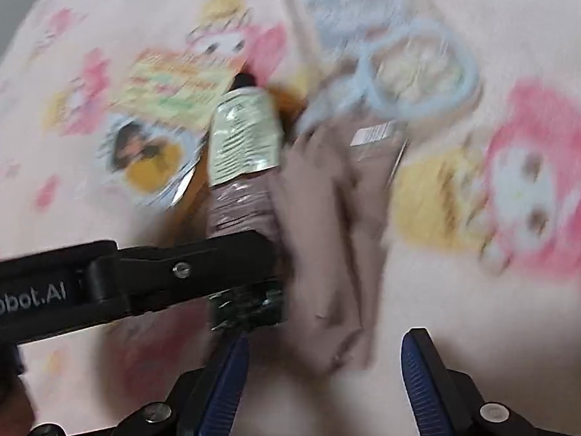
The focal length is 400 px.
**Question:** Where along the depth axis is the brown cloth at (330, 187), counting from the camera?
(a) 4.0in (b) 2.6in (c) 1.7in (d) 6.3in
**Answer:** d

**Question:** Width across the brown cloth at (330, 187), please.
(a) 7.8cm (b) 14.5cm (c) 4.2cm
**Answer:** c

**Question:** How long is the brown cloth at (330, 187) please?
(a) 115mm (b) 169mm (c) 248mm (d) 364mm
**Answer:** a

